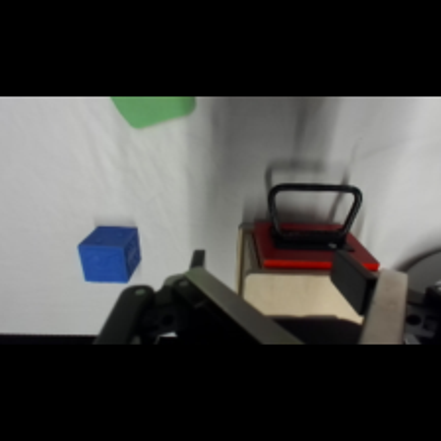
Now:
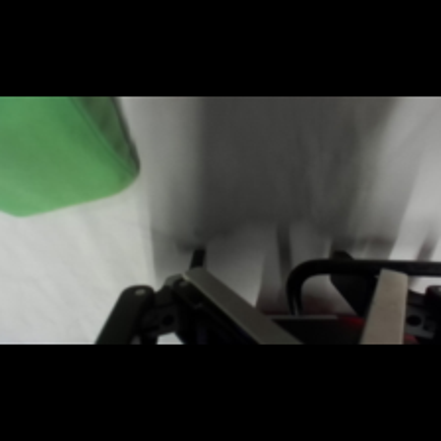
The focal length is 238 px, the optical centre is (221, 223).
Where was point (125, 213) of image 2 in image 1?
[185, 128]
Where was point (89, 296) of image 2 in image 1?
[162, 181]
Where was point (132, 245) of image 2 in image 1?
[188, 147]
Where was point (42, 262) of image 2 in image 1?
[139, 159]
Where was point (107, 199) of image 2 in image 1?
[177, 120]
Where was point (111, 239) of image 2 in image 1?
[177, 144]
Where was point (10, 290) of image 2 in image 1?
[120, 177]
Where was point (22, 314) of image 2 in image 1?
[124, 193]
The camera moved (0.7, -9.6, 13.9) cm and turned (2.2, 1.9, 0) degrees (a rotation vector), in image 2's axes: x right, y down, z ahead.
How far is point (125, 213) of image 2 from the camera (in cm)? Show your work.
In image 1: (185, 128)
Lens distortion: small
Without the rotation = (185, 128) rotated by (-2.2, -1.9, 0) degrees = (177, 138)
Parallax in y = 138 - 213 = -75 px
Pixels from centre = 138 - 223 = -85 px
Depth = (focal length * move down - pixels from centre * move ahead) / parallax = (238 * (-9.6) - (-85) * 13.9) / (-75) = (-2284.8 - (-1181.5)) / (-75) = -1103.3 / (-75) = 14.7 cm
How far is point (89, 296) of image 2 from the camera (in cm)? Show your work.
In image 1: (162, 181)
Lens distortion: small
Without the rotation = (162, 181) rotated by (-2.2, -1.9, 0) degrees = (154, 190)
Parallax in y = 190 - 296 = -106 px
Pixels from centre = 190 - 223 = -33 px
Depth = (focal length * move down - pixels from centre * move ahead) / parallax = (238 * (-9.6) - (-33) * 13.9) / (-106) = (-2284.8 - (-458.7)) / (-106) = -1826.1 / (-106) = 17.2 cm
